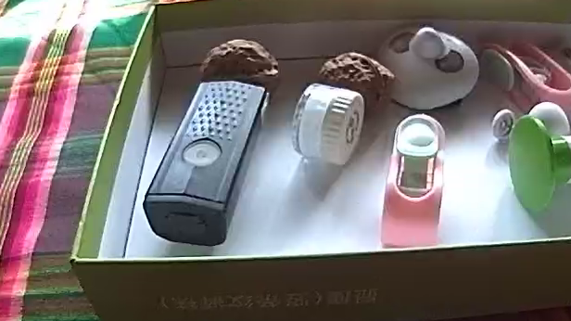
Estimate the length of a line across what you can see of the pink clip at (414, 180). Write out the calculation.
True size ≈ 1.8 cm
Endpoints: (387, 178), (442, 184)
Size in pixels = √((442 - 387)² + (184 - 178)²) = 55 px
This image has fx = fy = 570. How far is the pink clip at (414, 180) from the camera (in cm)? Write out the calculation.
Depth = focal length · true size / size in pixels = 570 · 1.8 / 55 = 18.7 cm
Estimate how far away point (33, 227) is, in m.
0.195
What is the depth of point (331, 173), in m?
0.210
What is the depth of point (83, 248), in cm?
14.5
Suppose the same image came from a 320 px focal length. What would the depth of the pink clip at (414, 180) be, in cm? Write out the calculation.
Depth = focal length · true size / size in pixels = 320 · 1.8 / 55 = 10.5 cm
